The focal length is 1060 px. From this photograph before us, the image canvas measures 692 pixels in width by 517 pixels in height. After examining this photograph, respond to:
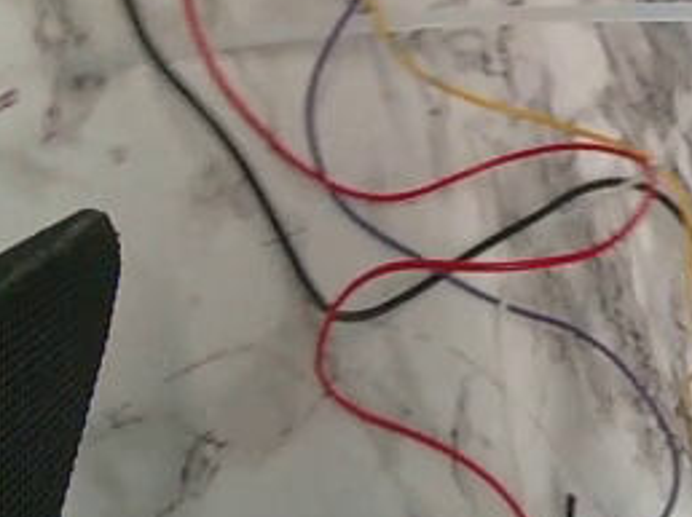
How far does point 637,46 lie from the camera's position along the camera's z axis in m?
0.324

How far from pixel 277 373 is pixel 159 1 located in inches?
3.62

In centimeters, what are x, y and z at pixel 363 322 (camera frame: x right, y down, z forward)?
(0.5, 1.5, 26.7)

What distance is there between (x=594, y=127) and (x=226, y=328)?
0.131m

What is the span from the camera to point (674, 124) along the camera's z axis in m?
0.329

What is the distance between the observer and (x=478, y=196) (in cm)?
28.8

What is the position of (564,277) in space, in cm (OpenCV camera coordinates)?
(6.2, 0.5, 30.0)

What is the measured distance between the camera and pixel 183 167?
0.247 metres

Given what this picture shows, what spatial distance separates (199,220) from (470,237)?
77 millimetres

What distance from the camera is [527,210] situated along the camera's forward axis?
29.5cm

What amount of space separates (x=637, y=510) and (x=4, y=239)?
18.9 centimetres

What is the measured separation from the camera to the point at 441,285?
0.279 m

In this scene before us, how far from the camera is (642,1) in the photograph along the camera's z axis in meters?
0.327

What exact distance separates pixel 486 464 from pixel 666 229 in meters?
0.097

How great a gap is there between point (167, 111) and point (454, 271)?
3.42 inches

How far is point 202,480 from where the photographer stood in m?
0.243

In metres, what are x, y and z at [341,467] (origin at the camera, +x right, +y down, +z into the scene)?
(0.000, 0.049, 0.261)

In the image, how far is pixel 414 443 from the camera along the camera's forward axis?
271mm
